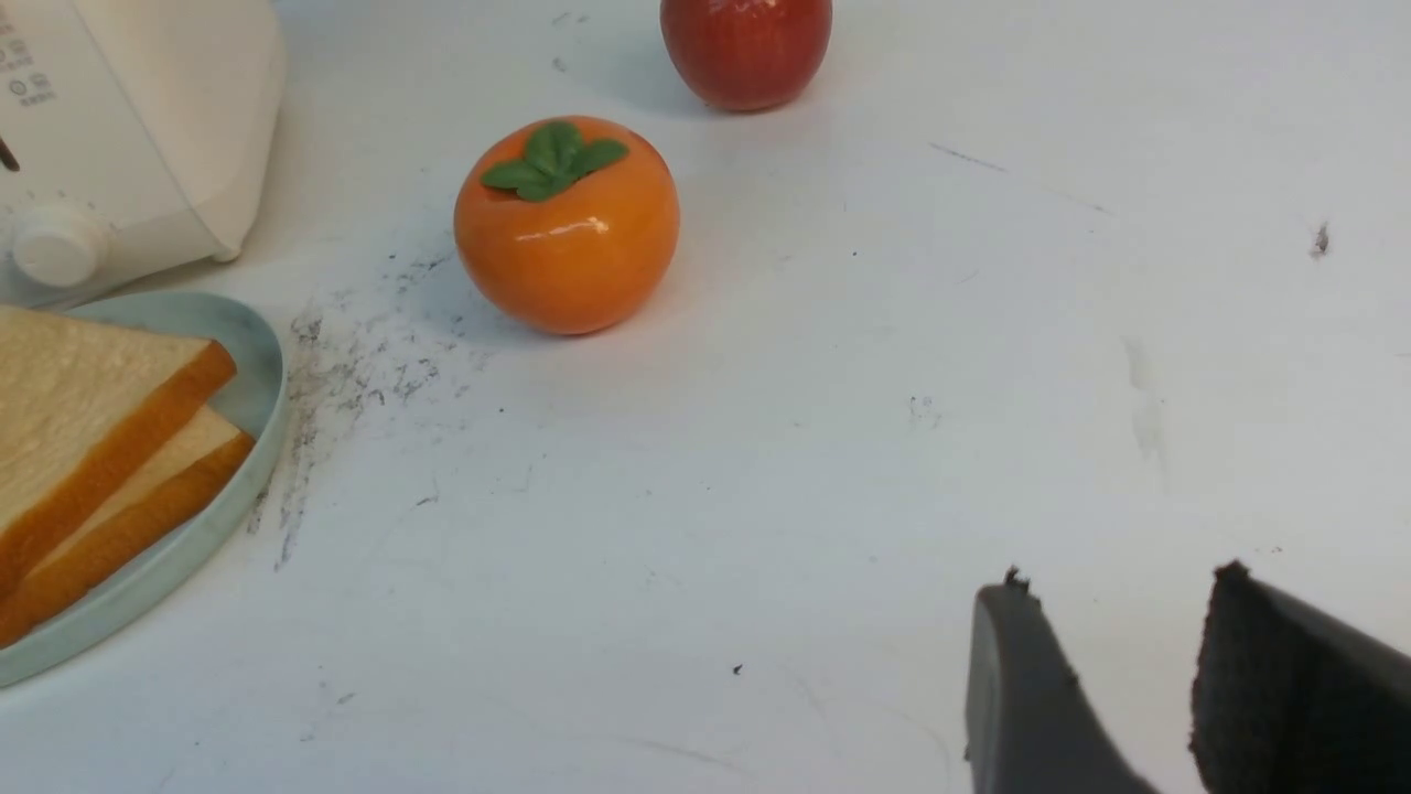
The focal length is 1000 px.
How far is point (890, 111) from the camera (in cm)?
47.8
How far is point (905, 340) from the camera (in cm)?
35.5
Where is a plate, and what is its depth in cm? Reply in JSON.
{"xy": [169, 312], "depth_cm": 42.2}
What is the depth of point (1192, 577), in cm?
26.4
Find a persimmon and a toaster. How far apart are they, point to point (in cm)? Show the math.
Persimmon: pixel (566, 224), depth ≈ 34.9 cm
Toaster: pixel (139, 78), depth ≈ 39.4 cm
Difference across the image ≈ 18.7 cm
Depth difference = 39.4 - 34.9 = 4.5 cm
Total distance = sqrt(difference across the image^2 + depth difference^2) = sqrt(18.7^2 + 4.5^2) = 19.2 cm
